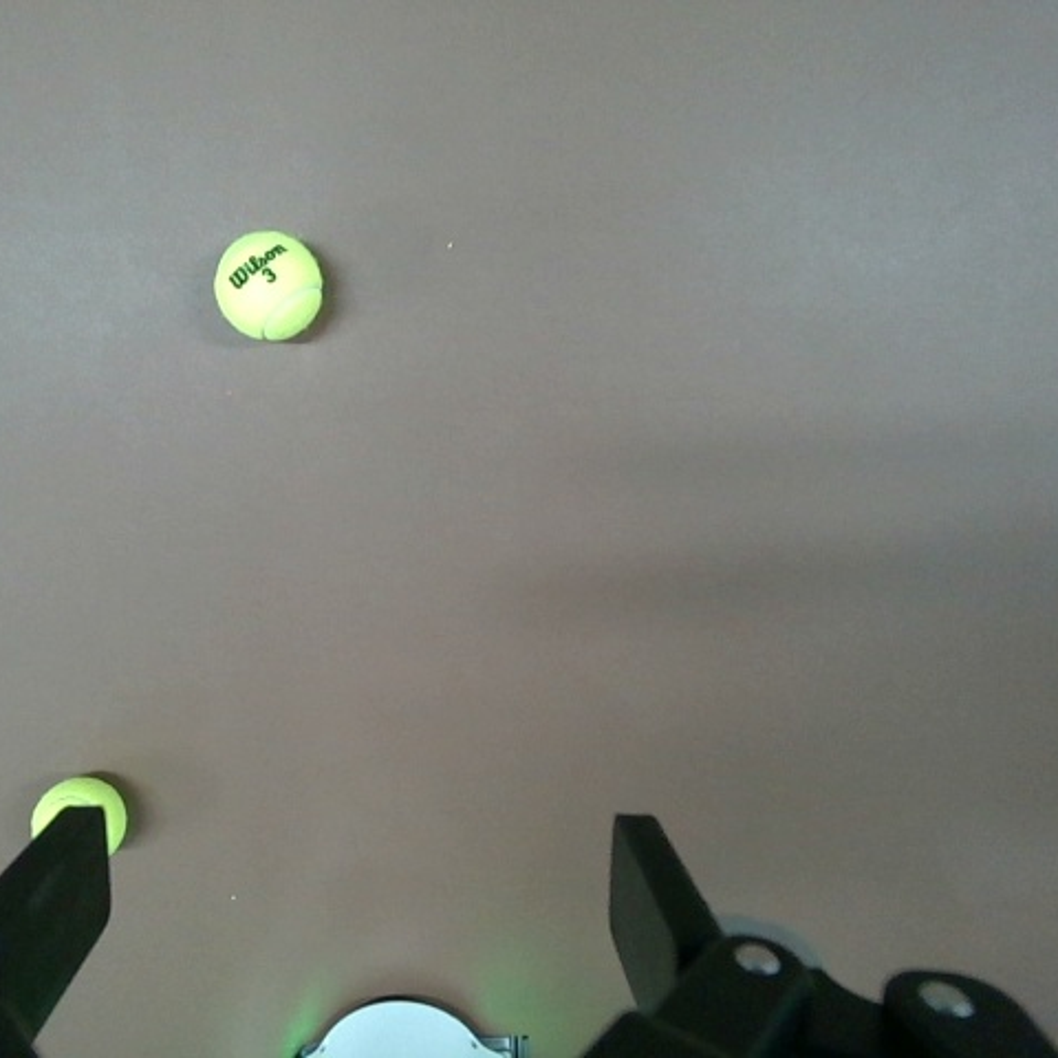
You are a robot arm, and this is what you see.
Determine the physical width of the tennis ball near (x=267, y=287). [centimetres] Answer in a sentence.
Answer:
The physical width of the tennis ball near (x=267, y=287) comes out to 7 centimetres.
